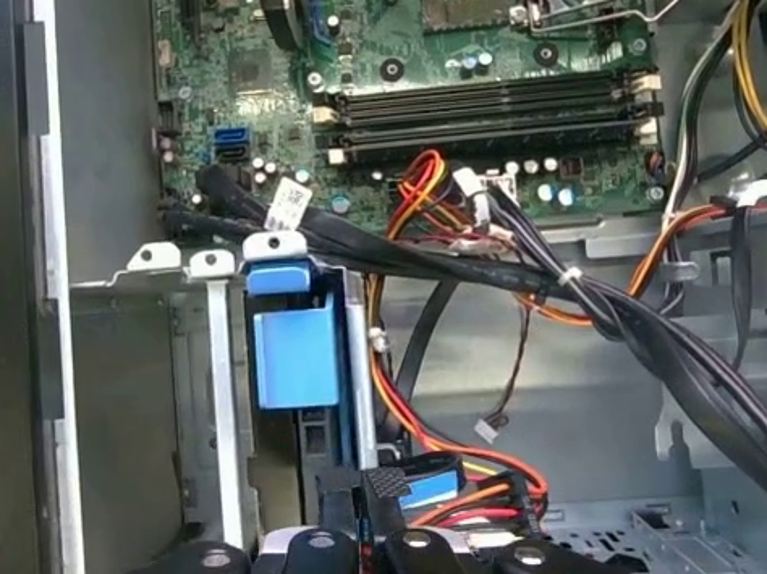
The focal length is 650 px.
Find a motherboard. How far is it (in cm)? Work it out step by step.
Position in the image: (347, 29)
Endpoints: (156, 42), (649, 42)
Apparent span = 649 − 156 = 493 px
True span ≈ 24.3 cm
Distance = focal length × true span ÷ apparent span = 650 × 24.3 ÷ 493 = 32.0 cm
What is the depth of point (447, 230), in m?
0.27
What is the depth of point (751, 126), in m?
0.28
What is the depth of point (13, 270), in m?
0.17
